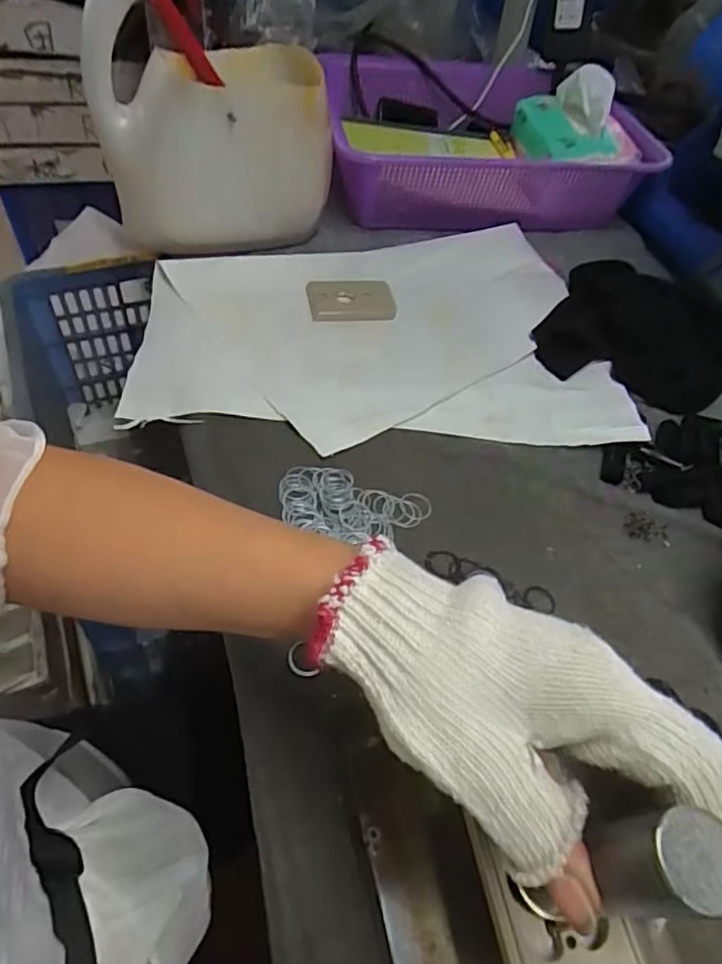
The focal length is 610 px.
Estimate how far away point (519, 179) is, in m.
0.65
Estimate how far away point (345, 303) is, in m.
0.55
